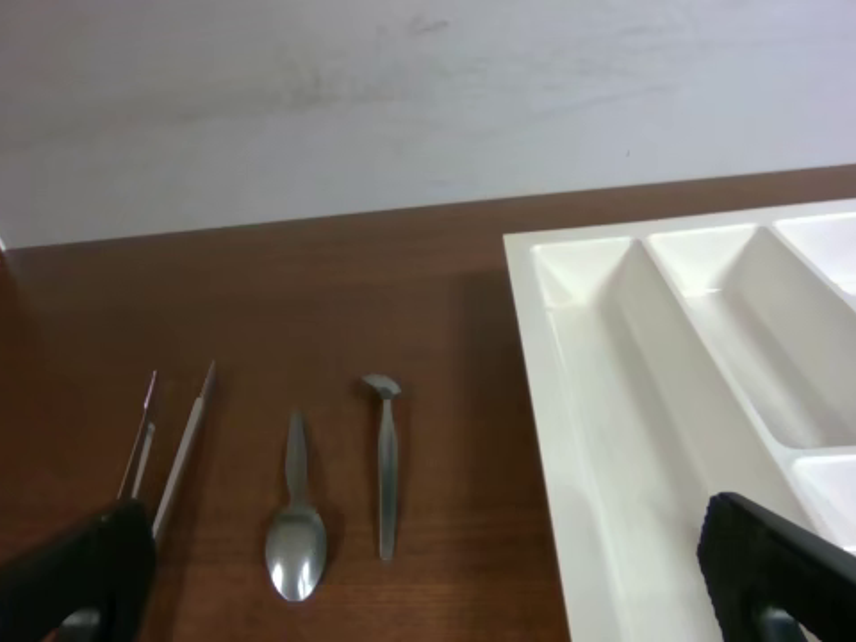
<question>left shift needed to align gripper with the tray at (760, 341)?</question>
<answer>no</answer>
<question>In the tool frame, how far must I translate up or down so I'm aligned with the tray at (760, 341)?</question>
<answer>The up/down offset of the tray at (760, 341) from the tool axis, in gripper coordinates, is 4.0 inches down.</answer>
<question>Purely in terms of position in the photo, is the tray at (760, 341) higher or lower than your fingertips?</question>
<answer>In the photo, the tray at (760, 341) appears higher than the fingertips.</answer>
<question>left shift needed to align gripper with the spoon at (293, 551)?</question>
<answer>yes</answer>
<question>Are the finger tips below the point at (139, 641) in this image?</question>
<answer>No.</answer>
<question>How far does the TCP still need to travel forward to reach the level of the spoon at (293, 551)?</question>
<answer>About 4.6 inches, forward only.</answer>
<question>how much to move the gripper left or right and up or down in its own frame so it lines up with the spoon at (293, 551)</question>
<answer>The gripper should go 2.4 inches to the left and 5.3 inches down.</answer>
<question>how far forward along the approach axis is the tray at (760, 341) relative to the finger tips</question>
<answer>Roughly 10.1 inches ahead of the tips.</answer>
